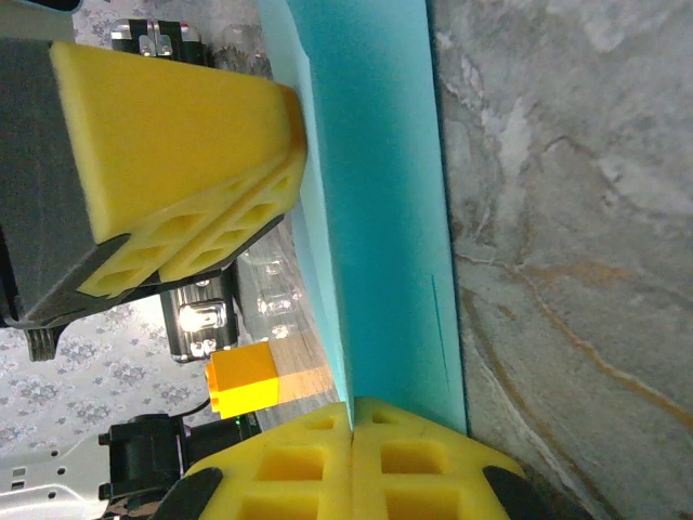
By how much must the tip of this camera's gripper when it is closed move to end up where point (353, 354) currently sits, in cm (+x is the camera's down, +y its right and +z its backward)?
(-1.4, 0.0, -0.4)

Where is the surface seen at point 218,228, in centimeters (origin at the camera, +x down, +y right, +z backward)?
(-0.8, -3.1, -10.0)

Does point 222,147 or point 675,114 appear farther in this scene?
point 222,147

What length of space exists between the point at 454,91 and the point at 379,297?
1.68 inches

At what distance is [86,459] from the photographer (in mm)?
377

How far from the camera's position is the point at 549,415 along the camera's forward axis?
0.197 feet

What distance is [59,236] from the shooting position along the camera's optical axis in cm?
7.9

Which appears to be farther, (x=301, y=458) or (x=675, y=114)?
(x=301, y=458)

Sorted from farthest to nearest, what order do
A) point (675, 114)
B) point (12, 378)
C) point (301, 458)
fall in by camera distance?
point (12, 378)
point (301, 458)
point (675, 114)

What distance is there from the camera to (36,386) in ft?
2.137

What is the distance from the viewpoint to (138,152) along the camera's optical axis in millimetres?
73

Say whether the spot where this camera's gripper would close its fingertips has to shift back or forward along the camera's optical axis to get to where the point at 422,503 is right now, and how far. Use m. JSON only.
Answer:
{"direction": "back", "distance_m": 0.034}

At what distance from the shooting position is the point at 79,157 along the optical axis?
0.073 meters

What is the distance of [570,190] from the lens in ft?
0.168

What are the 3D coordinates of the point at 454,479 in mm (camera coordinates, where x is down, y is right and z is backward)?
(32, 15, -61)

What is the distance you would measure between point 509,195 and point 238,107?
0.165 ft

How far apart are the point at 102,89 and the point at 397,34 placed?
0.052 meters

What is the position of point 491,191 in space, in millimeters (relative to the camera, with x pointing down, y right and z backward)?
(-11, 22, -64)

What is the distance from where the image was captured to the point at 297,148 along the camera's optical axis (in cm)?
8.5

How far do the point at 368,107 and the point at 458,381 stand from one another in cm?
5.5

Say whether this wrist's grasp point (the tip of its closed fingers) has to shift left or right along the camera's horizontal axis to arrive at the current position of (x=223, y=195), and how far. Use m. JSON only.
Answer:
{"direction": "left", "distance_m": 0.026}

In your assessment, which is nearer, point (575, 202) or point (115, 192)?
point (575, 202)

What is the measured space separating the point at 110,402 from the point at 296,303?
2.199 ft

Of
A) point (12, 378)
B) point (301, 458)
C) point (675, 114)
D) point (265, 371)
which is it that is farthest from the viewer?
point (12, 378)

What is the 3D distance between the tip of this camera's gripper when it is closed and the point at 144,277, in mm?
62

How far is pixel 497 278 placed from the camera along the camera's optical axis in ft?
0.216

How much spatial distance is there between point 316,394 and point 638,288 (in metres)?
0.157
